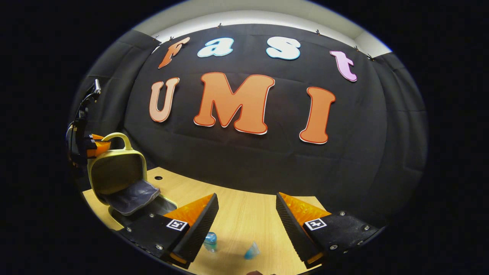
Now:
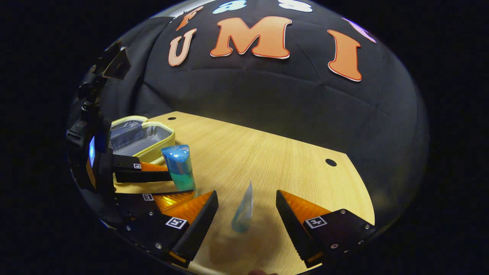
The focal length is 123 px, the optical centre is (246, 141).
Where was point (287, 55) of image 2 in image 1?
[265, 131]
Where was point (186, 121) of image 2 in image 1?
[174, 182]
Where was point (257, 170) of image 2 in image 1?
[249, 228]
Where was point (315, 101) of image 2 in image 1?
[287, 166]
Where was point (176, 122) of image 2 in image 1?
[164, 184]
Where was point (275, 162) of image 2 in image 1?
[259, 219]
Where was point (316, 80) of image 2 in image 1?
[288, 150]
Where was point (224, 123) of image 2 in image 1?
[209, 186]
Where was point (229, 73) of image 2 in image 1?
[212, 144]
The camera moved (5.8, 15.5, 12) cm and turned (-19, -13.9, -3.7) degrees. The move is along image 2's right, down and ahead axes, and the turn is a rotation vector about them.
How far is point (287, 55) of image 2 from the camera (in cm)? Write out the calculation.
Same point in image 1: (265, 131)
Lens distortion: too large to triangulate
Estimated depth ~ 34.5 cm
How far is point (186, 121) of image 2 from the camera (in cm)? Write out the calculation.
Same point in image 1: (174, 182)
Lens distortion: too large to triangulate
Estimated depth ~ 60.1 cm
